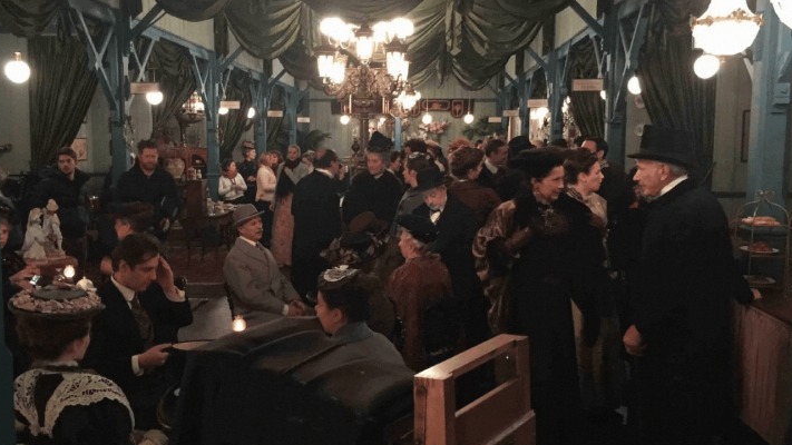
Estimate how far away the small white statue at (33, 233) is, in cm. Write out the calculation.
Opposite edges: (31, 209), (33, 258)
Physical span ~ 35.8 cm
Span in pixels = sqrt((33 - 31)**2 + (258 - 209)**2) = 49 px
Focal length ~ 750 px
Distance from the camera = focal length * physical span / span in pixels = 750 * 35.8 / 49 = 548.0 cm
